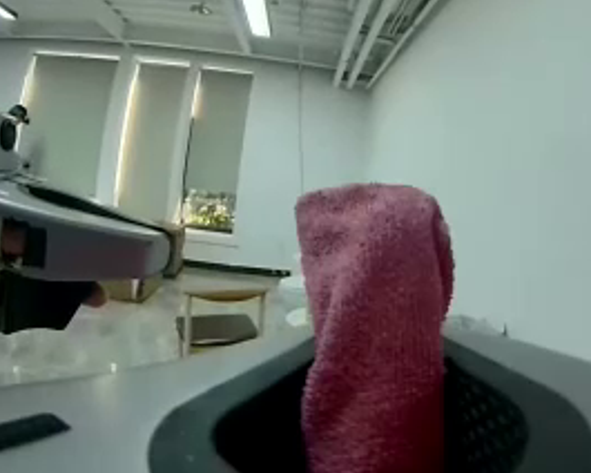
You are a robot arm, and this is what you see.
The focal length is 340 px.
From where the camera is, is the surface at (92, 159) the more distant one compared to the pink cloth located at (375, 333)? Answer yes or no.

yes

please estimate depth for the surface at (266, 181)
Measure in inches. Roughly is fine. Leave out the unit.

175

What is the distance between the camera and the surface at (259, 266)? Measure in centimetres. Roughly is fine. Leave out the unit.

455

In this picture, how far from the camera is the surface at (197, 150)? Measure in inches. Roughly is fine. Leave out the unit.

178

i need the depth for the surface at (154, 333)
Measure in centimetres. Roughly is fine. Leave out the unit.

264

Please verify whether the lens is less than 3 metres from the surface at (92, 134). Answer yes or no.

no

